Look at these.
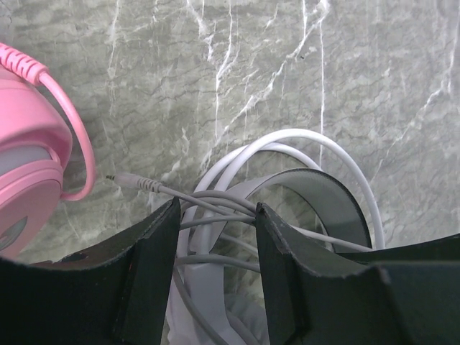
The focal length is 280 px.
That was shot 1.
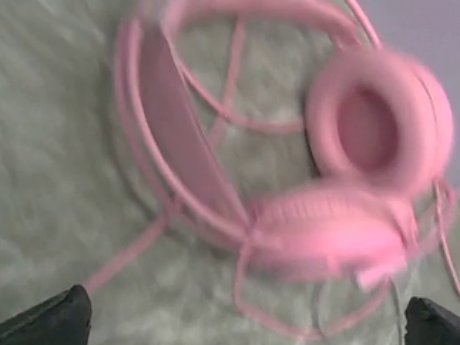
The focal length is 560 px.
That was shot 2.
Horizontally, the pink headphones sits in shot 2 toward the right.
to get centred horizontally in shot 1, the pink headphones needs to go right.
